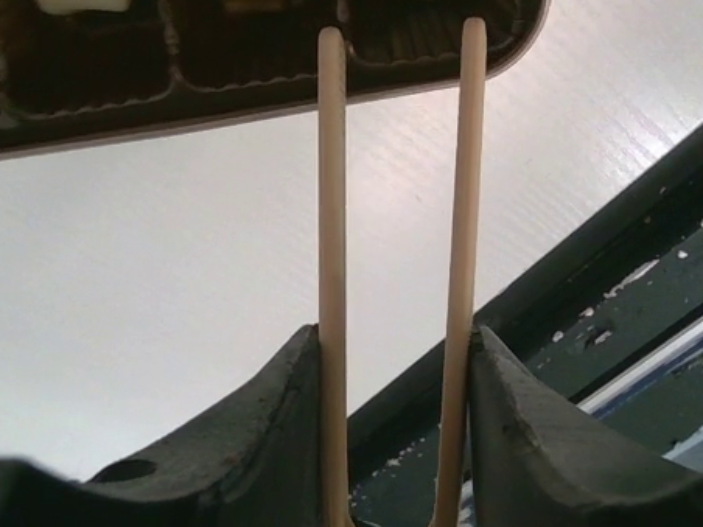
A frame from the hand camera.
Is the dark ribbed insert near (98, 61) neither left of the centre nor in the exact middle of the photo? No
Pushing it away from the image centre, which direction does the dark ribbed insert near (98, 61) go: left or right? Left
